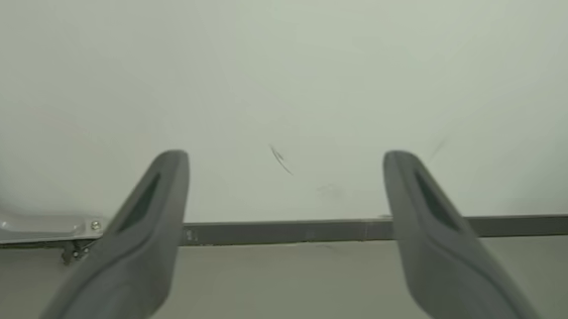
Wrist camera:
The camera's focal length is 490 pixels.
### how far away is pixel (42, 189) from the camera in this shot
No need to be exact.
0.89 m

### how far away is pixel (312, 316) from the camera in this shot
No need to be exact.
0.80 m

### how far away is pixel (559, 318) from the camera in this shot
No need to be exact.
0.79 m

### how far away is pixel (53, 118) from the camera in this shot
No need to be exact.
0.82 m

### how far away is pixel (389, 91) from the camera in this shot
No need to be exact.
0.79 m

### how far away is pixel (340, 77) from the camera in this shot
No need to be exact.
0.78 m

